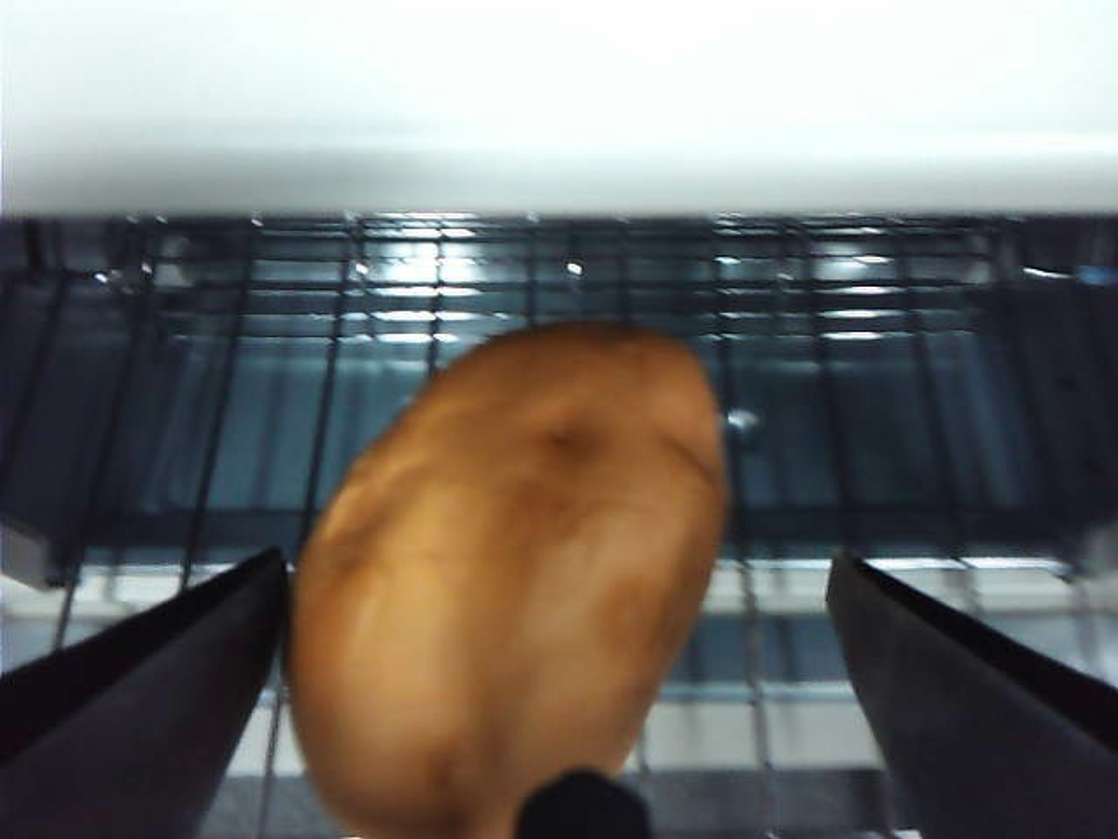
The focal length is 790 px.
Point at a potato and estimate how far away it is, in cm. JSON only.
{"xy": [526, 561], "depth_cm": 9.9}
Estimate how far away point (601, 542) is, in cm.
10.2
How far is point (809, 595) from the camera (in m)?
0.20
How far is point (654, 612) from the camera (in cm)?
10.5
